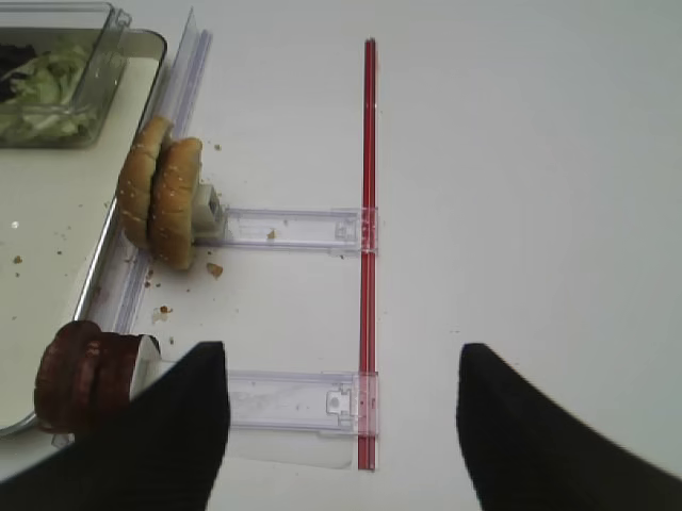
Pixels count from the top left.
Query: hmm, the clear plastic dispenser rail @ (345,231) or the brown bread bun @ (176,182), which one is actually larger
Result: clear plastic dispenser rail
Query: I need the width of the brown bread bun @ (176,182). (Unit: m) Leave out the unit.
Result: 0.024
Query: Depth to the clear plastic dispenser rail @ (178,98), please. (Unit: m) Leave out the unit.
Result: 0.467
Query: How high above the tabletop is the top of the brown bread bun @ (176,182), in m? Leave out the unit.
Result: 0.079
